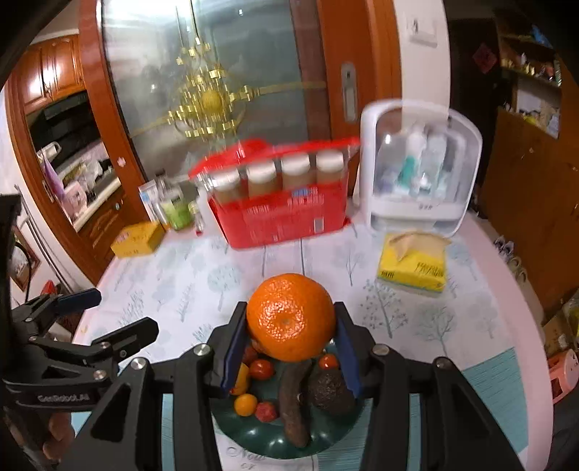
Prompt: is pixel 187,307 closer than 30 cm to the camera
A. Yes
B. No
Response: B. No

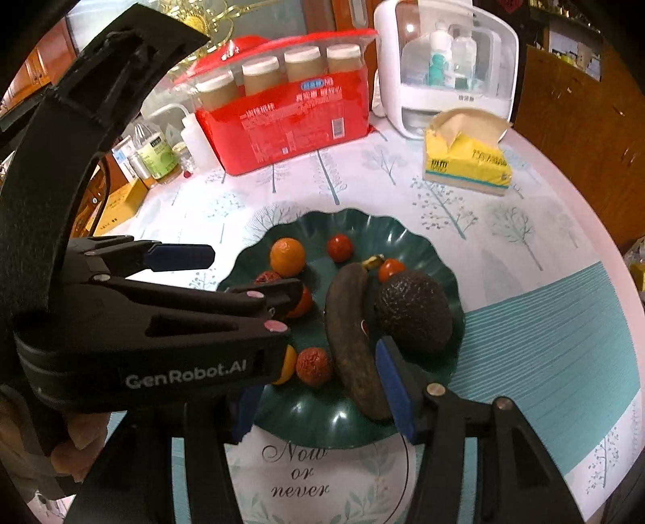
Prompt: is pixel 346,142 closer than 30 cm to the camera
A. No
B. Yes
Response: A. No

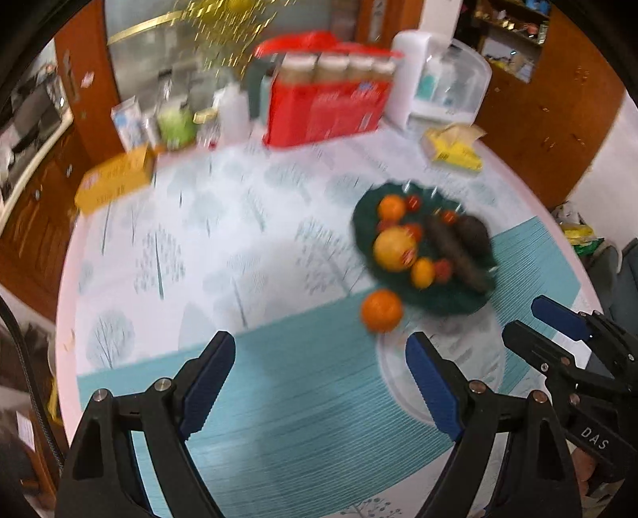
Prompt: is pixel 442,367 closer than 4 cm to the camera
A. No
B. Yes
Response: A. No

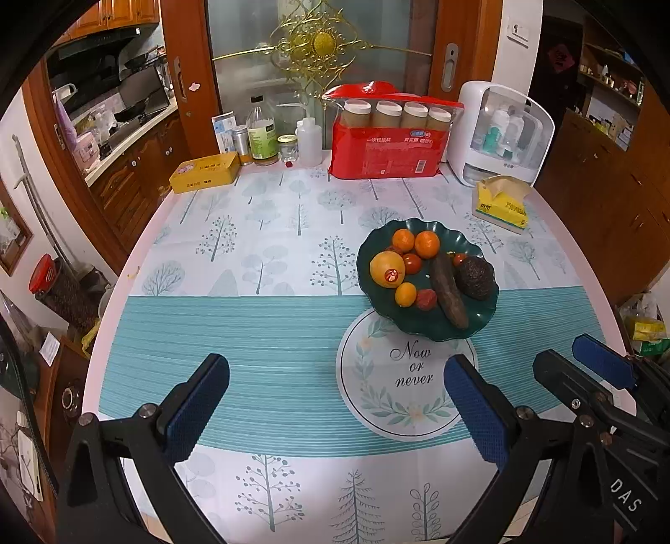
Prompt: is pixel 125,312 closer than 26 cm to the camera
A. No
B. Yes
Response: A. No

